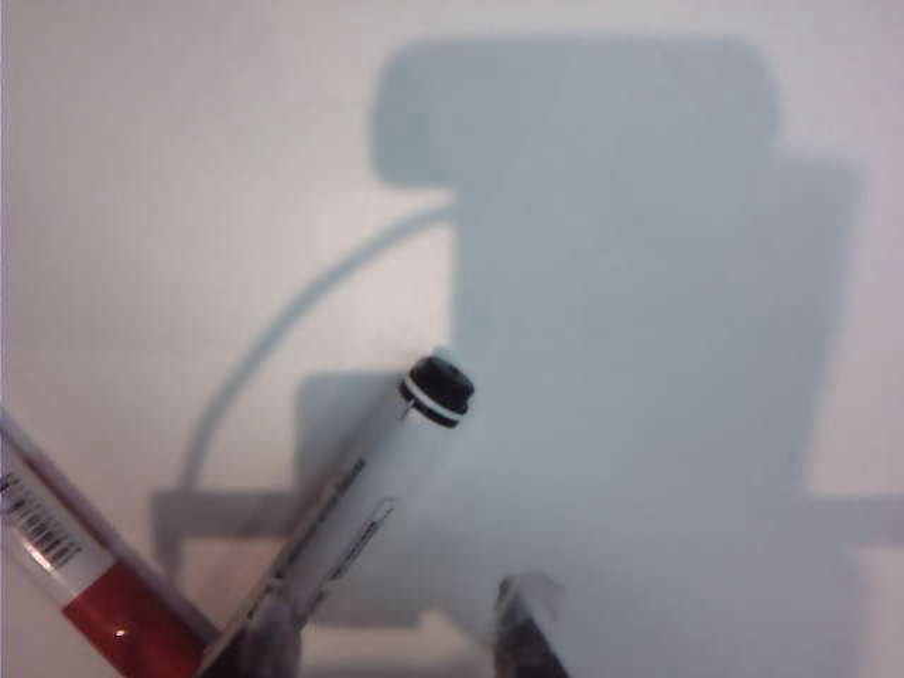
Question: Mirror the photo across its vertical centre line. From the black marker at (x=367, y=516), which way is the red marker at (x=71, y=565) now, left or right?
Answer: right

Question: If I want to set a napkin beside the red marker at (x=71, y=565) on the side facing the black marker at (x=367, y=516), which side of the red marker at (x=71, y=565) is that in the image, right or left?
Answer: right

